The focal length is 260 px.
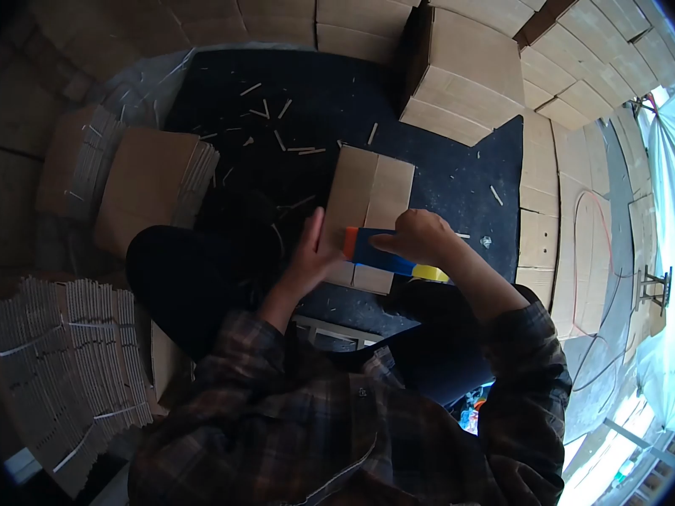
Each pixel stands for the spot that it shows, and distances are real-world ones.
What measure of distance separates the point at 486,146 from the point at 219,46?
1.014 metres

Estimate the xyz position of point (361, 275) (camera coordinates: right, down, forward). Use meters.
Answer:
(0.043, 0.040, 0.460)

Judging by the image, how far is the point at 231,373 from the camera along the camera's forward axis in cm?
28.9

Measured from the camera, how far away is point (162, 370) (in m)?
0.463

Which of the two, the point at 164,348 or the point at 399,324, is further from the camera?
the point at 399,324

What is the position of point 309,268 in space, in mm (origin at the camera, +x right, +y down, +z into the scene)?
(-42, 23, 395)

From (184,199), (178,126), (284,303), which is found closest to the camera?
(284,303)

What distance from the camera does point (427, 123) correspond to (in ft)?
2.053

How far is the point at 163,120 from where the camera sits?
66.4 centimetres

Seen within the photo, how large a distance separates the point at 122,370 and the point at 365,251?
2.038ft

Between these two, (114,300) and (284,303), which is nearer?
(284,303)

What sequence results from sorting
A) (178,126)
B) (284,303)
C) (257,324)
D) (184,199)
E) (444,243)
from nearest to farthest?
(444,243) < (257,324) < (284,303) < (184,199) < (178,126)

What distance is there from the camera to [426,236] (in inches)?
11.54

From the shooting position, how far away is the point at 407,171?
1.491ft

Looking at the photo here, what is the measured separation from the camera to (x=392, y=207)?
1.493 ft

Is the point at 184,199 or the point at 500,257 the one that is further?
the point at 500,257

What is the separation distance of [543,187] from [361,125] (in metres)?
0.692

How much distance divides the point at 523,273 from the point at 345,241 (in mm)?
692

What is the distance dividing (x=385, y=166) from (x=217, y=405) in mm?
448

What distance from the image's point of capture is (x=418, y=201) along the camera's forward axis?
0.712m

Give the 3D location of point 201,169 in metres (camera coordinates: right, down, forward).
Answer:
(-0.364, -0.220, 0.604)

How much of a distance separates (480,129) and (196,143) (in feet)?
2.472

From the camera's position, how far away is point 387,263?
14.36 inches
